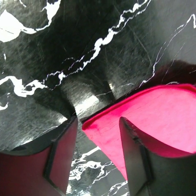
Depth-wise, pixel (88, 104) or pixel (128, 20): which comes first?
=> pixel (128, 20)
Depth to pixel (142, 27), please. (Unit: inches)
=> 4.6 inches
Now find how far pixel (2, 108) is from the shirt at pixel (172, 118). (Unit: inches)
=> 6.9 inches
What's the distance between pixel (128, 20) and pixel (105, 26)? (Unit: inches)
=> 0.7 inches
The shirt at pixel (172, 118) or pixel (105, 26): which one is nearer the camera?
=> pixel (105, 26)
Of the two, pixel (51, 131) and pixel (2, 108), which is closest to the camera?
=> pixel (51, 131)
